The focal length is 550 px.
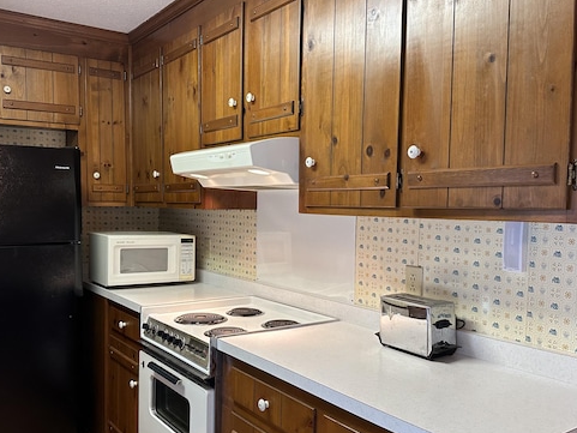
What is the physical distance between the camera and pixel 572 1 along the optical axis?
124 centimetres

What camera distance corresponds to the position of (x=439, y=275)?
1929 mm

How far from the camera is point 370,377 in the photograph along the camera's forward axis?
5.12 ft

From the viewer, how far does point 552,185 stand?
1.27m

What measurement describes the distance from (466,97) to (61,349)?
2326mm

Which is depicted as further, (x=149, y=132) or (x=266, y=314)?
(x=149, y=132)

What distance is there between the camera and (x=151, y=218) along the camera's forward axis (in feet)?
12.4

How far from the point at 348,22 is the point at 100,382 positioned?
7.64 ft

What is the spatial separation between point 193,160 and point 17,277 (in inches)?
43.0

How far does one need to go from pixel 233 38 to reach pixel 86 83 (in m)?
1.22

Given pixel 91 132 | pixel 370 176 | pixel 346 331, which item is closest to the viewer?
pixel 370 176

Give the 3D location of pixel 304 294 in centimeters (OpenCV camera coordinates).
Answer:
(7, 36, 252)

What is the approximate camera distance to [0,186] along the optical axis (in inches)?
101

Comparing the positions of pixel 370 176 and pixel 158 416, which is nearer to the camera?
pixel 370 176

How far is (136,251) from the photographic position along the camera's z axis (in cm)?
298

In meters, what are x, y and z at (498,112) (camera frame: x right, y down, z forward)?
(0.52, -0.26, 1.38)

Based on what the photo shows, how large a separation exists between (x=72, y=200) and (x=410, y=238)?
1718 mm

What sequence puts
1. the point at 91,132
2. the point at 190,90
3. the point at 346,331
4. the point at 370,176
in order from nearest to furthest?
the point at 370,176, the point at 346,331, the point at 190,90, the point at 91,132

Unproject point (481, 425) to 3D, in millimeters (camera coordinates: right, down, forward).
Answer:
(437, 473, 1237)

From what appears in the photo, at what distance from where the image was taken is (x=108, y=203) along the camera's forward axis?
326 cm

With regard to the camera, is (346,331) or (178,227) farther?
(178,227)

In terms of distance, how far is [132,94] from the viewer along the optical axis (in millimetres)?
3295

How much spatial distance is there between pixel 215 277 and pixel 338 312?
1.05m
